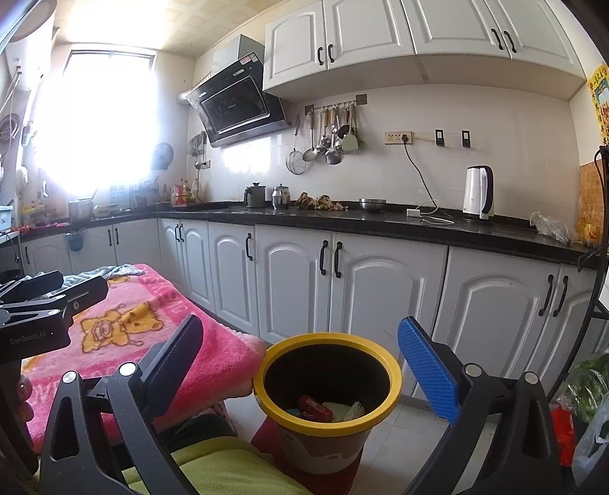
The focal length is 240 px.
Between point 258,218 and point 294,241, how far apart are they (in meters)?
0.205

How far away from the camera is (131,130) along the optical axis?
178.8 centimetres

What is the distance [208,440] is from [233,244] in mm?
1013

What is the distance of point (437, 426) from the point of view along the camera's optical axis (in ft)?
2.041

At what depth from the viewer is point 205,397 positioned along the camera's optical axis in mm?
286

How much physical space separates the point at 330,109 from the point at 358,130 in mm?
243

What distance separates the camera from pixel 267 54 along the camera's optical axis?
3.764 ft

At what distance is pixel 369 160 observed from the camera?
4.147ft

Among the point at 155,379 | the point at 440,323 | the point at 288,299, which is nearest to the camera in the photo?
the point at 155,379

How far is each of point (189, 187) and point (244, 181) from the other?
781 millimetres

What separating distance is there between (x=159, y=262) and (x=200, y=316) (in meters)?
1.672

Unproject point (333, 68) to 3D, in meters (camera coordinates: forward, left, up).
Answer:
(0.959, -0.150, 0.894)

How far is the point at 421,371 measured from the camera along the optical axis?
9.0 centimetres

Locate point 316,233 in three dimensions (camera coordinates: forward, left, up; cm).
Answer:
(87.7, -4.2, 5.2)

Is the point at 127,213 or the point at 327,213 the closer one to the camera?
the point at 327,213

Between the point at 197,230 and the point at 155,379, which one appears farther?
the point at 197,230

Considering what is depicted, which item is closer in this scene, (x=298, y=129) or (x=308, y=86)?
(x=308, y=86)

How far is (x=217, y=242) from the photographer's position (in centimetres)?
126.8

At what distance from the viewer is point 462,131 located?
89.3 cm

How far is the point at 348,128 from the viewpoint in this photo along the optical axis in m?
1.243

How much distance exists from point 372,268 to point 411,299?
0.542ft

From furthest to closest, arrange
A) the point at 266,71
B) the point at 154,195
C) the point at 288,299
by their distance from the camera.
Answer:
the point at 154,195 > the point at 266,71 > the point at 288,299

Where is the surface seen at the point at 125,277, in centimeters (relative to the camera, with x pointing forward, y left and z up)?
(68.7, 64.0, -10.3)
